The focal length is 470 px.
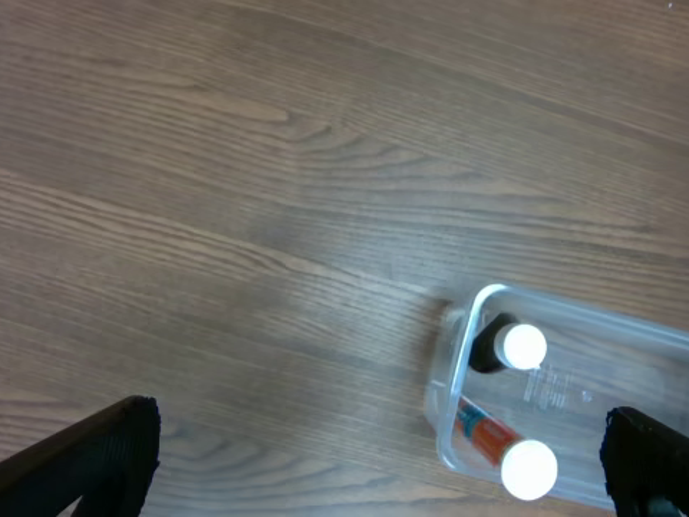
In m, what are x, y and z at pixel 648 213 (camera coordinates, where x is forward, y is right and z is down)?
(0.437, 0.300, -0.045)

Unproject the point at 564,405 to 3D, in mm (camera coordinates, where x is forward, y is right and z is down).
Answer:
(411, 202, 135)

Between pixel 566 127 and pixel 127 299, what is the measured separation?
430 mm

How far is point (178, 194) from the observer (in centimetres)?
40.9

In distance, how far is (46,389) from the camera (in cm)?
38.6

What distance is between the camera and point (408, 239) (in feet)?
1.373

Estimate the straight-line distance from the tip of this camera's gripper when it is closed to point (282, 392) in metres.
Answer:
0.318

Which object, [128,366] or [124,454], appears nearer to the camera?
[124,454]

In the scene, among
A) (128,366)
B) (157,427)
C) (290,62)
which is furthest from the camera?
(290,62)

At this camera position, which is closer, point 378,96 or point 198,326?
point 198,326

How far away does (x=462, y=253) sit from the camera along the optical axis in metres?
0.420

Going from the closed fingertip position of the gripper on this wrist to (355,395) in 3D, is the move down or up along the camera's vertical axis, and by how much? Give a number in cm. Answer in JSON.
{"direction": "down", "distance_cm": 8.4}

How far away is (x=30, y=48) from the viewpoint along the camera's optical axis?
415 mm

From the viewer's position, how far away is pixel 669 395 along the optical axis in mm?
419

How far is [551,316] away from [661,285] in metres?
0.172

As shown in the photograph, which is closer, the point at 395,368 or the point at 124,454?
the point at 124,454

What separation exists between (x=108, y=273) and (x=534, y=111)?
41.2cm

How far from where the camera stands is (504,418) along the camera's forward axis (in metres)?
0.407

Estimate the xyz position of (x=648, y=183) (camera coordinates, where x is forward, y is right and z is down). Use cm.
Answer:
(44.1, 30.3, -7.5)

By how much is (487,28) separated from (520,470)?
396 millimetres

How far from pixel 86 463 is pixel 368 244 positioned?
347 millimetres

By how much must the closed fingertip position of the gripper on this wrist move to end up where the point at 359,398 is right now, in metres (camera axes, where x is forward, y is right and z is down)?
(0.306, 0.007, 0.086)

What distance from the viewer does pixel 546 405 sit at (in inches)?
16.14

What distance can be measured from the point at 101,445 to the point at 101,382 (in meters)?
0.353

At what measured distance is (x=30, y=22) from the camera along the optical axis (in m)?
0.417

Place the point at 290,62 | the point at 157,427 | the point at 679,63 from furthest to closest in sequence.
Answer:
the point at 679,63, the point at 290,62, the point at 157,427

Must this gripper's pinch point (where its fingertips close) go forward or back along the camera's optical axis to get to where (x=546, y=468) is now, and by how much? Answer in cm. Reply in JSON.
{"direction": "forward", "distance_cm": 16.7}
